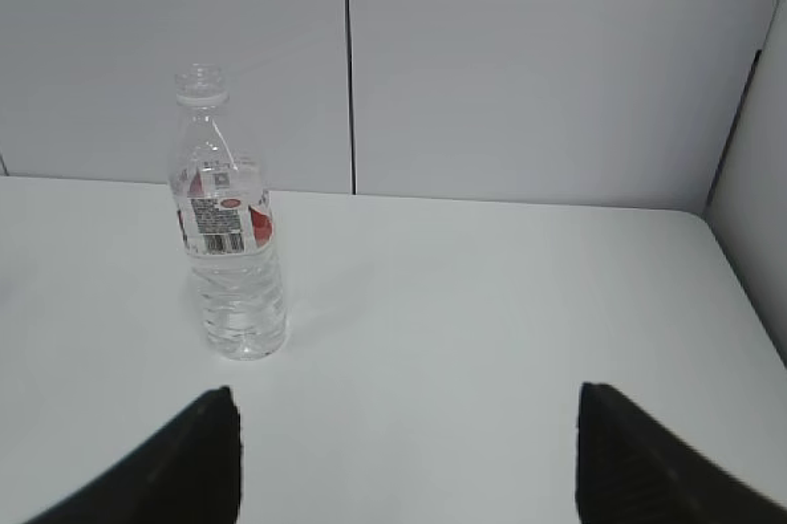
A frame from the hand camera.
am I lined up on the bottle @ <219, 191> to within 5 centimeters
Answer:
No
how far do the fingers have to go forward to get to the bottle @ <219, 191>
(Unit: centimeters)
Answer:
Looks like 32.6 centimeters.
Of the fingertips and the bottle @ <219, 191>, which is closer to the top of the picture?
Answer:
The bottle @ <219, 191> is nearer the top of the picture than the fingertips.
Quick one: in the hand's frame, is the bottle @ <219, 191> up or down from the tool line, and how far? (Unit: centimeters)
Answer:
Move the gripper 4.4 centimeters down.
